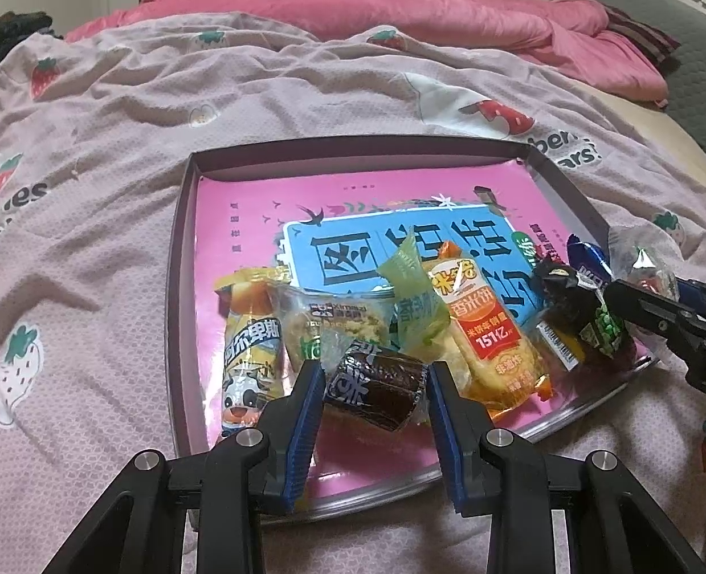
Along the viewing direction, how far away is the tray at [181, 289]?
16.4 cm

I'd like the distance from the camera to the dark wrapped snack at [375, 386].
10.7 cm

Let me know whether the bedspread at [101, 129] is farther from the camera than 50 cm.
no

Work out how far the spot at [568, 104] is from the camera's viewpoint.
41.3 cm

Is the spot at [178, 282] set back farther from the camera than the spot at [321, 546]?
yes

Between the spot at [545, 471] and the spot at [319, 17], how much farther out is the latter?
40.5 cm

